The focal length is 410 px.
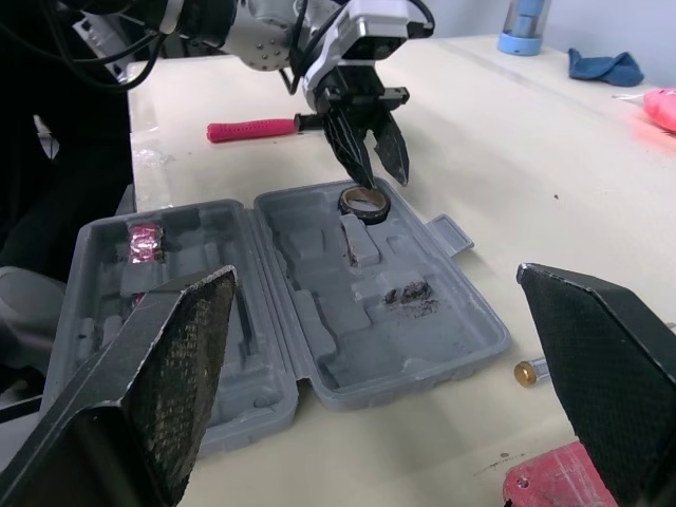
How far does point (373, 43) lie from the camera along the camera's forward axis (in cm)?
30.5

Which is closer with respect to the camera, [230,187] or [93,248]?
[93,248]

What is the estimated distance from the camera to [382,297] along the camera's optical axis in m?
0.28

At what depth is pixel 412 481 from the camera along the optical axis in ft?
0.67

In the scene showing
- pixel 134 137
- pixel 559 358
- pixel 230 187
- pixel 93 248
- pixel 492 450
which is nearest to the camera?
pixel 559 358

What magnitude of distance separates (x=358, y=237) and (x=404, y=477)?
0.17 meters

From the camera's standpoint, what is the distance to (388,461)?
211 mm

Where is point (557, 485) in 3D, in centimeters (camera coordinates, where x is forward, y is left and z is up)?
(19.8, -10.5, -11.3)

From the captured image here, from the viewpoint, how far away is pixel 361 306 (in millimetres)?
279

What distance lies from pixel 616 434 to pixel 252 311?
0.22 m

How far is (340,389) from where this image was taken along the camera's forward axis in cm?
22.5

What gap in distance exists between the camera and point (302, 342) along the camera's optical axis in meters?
0.24

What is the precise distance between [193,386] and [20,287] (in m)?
0.38

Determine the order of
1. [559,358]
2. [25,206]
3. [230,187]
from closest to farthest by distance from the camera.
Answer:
[559,358], [230,187], [25,206]

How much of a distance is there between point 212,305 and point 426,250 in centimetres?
25.4

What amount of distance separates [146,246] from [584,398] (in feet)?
0.98

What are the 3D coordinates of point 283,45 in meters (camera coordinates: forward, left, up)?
(0.368, 0.051, 0.185)

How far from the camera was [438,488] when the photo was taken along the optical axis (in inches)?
7.96

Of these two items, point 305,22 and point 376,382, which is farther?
point 305,22

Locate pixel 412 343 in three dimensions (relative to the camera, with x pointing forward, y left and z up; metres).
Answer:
(0.259, -0.045, -0.057)

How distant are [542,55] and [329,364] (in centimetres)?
82.4

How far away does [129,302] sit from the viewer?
10.74 inches

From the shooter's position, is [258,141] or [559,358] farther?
[258,141]
